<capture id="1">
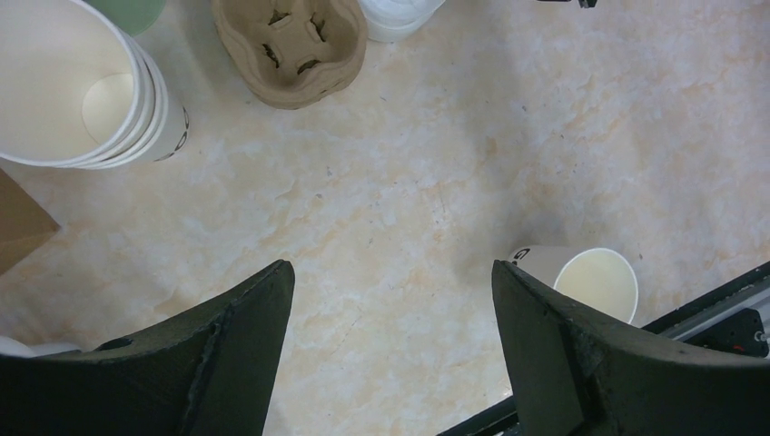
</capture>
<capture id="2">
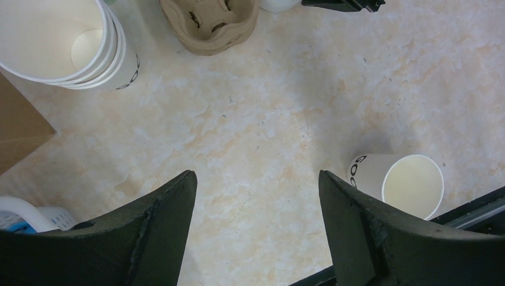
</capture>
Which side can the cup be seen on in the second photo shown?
right

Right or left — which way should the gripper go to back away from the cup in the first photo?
left

